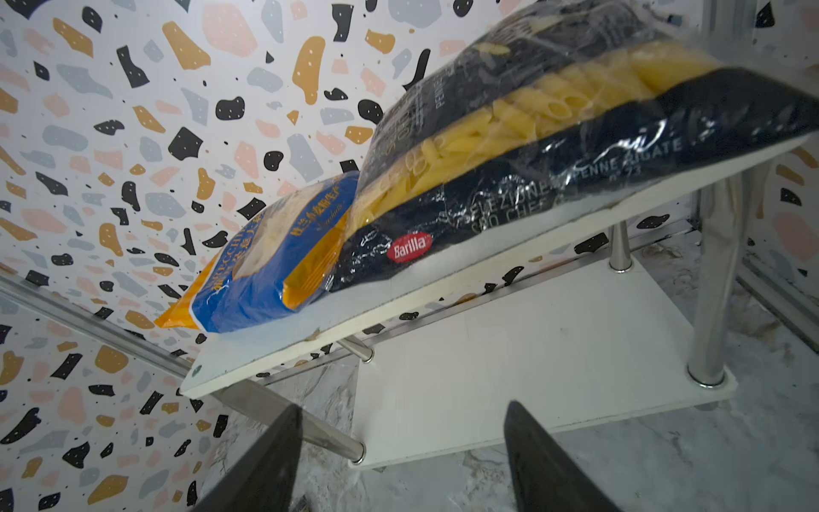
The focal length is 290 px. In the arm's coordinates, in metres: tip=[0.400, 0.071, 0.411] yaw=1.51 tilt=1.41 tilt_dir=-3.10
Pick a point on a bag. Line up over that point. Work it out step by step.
Bag: pixel (265, 274)
Where the gripper would land: below the image
Gap right in the image ≈ -0.119 m
Gap up in the image ≈ 0.129 m
Image right, in the arm's axes = (cos(yaw), sin(yaw)) = (cos(1.51), sin(1.51)) = (0.061, 0.998)
Image up, in the arm's axes = (-sin(yaw), cos(yaw)) = (-0.998, 0.061)
Move = gap right * image right + gap up * image up = -0.119 * (0.061, 0.998) + 0.129 * (-0.998, 0.061) = (-0.136, -0.111) m
Goal = tip + move = (0.400, 0.071) + (-0.136, -0.111) = (0.264, -0.040) m
Length of the move = sqrt((-0.136)^2 + (-0.111)^2) = 0.176 m
Already lined up (within 0.02 m)? 0.176 >= 0.02, so no
